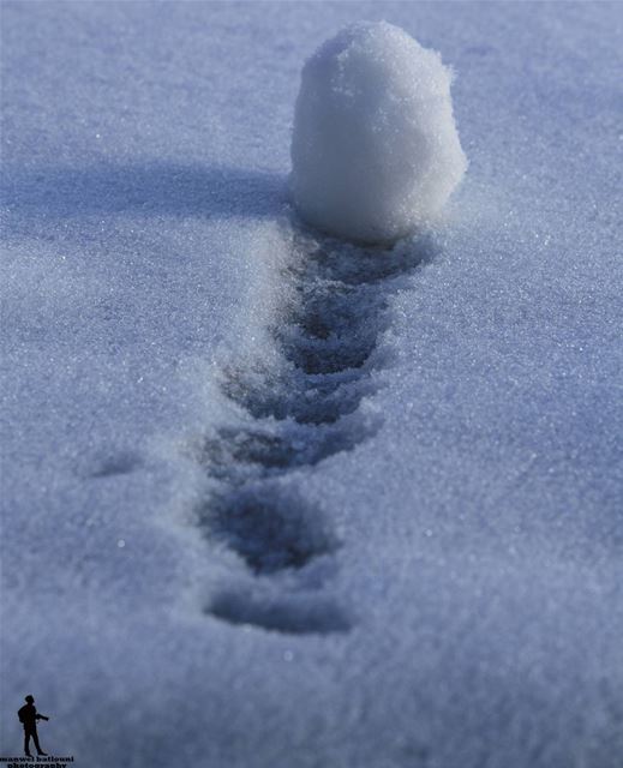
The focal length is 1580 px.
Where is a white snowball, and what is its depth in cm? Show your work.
Location: (375, 135)
Endpoints: (370, 240), (382, 22)
Span in the image = √((382 - 370)² + (240 - 22)²) = 218 px
Physical span ≈ 10.0 cm
Depth = focal length × physical span / span in the image = 1580 × 10.0 / 218 = 72.5 cm
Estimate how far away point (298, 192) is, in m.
0.75
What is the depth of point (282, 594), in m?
0.52
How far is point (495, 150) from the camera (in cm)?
84.2
